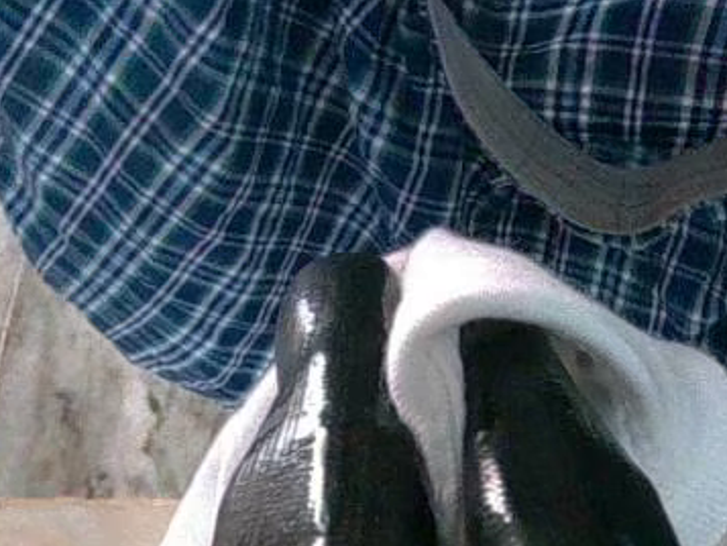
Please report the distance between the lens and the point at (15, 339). The point at (15, 339) sits 795 millimeters from the camera.
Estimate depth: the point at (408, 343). The camera depth at the point at (408, 343) is 69 millimeters.
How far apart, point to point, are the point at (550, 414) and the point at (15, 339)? Between the point at (550, 414) and the point at (15, 339), the distance is 812 millimeters.
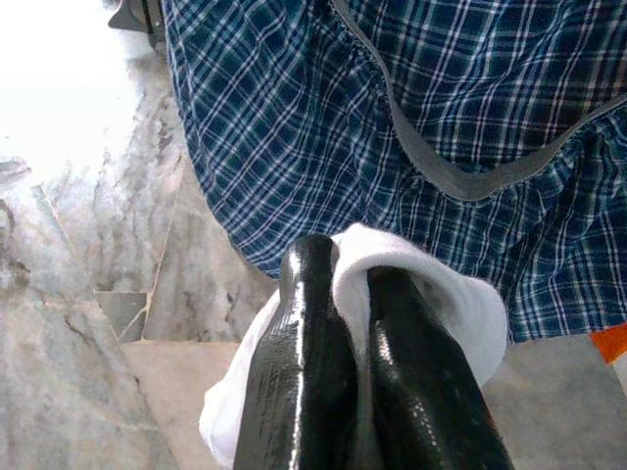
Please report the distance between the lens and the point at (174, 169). The point at (174, 169) sits 938 millimeters from the camera.
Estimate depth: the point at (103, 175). The camera depth at the point at (103, 175) is 905 millimeters.
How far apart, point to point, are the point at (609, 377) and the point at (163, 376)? Between the point at (609, 377) and the point at (163, 376), the distance is 852 millimeters.
